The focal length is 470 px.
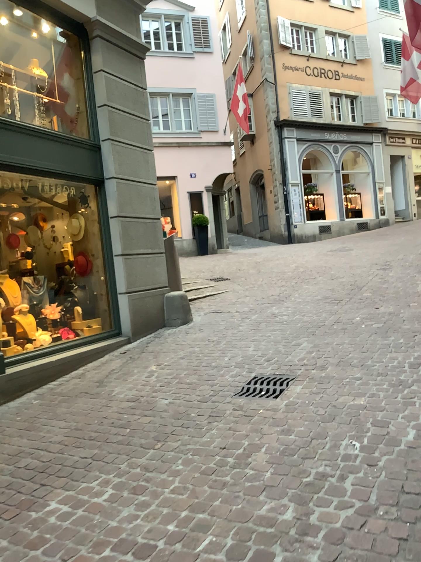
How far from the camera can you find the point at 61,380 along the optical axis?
457 centimetres

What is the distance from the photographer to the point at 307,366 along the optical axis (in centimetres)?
397

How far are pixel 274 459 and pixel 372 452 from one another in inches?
20.1

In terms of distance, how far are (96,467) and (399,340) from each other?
2879 mm

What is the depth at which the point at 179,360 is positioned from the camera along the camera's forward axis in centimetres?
473

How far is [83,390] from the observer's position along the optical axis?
163 inches

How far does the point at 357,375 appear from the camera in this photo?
11.7ft

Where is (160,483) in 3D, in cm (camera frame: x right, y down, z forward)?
(-26, 109, 245)

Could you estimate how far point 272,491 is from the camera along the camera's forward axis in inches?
86.7

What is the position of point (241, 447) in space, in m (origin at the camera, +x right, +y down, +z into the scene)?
(0.18, 0.99, 2.69)

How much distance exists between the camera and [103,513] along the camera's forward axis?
7.45 feet

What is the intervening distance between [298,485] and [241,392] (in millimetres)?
1378

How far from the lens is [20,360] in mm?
4781

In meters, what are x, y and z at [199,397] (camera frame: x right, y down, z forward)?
(-0.08, 0.95, 3.63)

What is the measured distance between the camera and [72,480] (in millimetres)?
2611

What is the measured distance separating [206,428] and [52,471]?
37.7 inches
